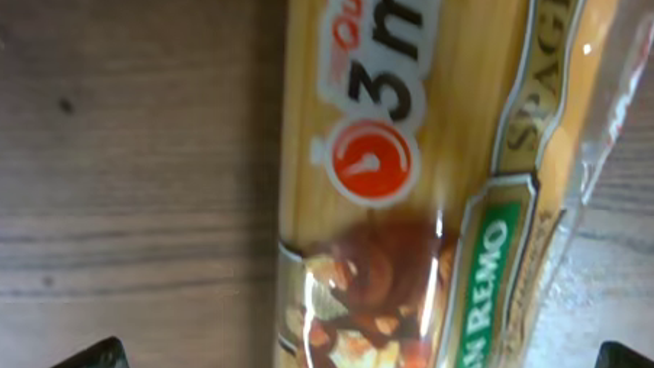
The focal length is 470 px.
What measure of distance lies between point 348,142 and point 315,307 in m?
0.04

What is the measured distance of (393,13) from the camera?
9.2cm

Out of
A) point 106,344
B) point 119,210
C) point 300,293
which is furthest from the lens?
point 119,210

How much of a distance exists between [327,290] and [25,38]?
10.4 centimetres

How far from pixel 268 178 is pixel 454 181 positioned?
0.06 meters

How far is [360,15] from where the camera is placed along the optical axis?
0.309 feet

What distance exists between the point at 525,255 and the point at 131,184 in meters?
0.11

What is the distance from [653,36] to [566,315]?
93 mm

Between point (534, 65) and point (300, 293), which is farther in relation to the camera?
point (300, 293)

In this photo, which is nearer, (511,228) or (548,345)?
(511,228)

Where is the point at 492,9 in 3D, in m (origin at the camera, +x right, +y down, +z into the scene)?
(0.032, -0.034, 0.089)

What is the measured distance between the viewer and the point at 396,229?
0.11 metres

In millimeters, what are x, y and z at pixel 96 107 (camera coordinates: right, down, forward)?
(-64, -21, 137)

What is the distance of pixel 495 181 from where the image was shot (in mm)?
103

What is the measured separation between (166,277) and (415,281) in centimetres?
8.6

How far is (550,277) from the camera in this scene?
0.15 metres

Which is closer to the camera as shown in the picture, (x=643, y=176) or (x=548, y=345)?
(x=643, y=176)

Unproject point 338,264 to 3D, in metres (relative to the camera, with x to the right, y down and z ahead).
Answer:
(0.003, 0.019, 0.112)

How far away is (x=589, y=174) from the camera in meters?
0.14

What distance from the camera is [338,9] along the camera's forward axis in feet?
0.31

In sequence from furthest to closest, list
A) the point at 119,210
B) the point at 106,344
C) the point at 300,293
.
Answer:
the point at 119,210 → the point at 300,293 → the point at 106,344

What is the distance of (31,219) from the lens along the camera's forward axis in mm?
149

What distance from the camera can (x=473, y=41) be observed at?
9.1cm
